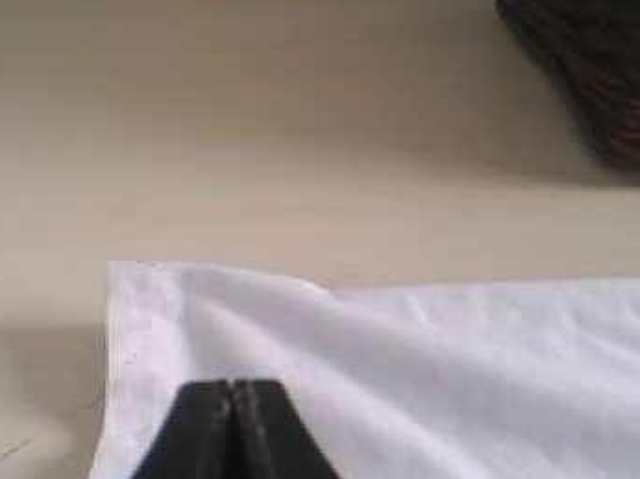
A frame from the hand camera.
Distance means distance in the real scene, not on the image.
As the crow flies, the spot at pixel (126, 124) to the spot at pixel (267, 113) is 7.9 centimeters.
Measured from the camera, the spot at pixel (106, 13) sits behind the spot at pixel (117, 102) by 10.0 centimeters.
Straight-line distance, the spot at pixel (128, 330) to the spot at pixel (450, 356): 12.3 centimeters.
